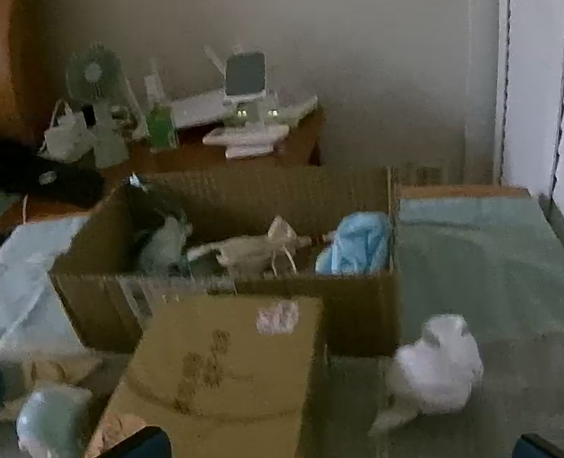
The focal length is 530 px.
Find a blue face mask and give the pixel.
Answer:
(359,245)

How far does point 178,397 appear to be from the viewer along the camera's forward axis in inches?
8.89

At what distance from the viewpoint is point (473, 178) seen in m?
1.02

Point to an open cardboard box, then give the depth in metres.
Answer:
[362, 316], 0.294 metres

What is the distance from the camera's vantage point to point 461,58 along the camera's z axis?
91.6 cm

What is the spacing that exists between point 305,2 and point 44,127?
547mm

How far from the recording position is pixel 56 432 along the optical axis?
25.3 centimetres

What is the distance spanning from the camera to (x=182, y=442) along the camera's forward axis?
0.20 metres

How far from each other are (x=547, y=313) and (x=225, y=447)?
23.3 centimetres

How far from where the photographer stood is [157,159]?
84.4 cm

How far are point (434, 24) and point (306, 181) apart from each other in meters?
0.65

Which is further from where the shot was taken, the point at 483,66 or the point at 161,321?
the point at 483,66

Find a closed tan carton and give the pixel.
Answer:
[220, 387]

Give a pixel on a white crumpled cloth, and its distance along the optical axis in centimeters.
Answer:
[437, 370], 24.4 centimeters

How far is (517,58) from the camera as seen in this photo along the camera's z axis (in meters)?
0.75

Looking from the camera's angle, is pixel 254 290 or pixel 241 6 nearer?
pixel 254 290

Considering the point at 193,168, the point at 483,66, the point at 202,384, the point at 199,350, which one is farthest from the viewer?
the point at 483,66

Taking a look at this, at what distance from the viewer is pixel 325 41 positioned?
95.1 cm

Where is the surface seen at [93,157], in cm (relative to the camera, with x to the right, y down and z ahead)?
(-34.2, -13.7, 92.0)

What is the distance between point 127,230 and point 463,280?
0.892ft

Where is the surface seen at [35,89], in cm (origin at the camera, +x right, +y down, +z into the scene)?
(-47.9, -28.2, 92.8)

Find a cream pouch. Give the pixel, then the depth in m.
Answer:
[256,252], 0.370 m
